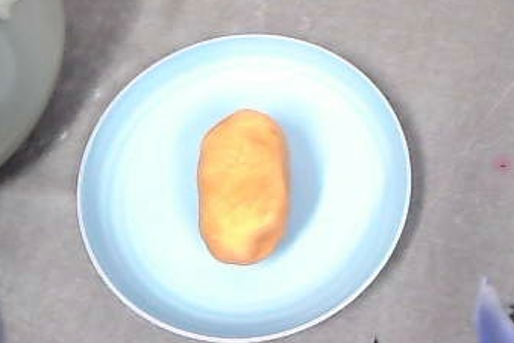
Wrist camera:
**Would pulling the plate at (346,140) to the left bring it closer to the centre of the photo?**
Yes

**Which half of a non-mirrored copy of this photo contains the part of the plate at (346,140), right or left?**
Right

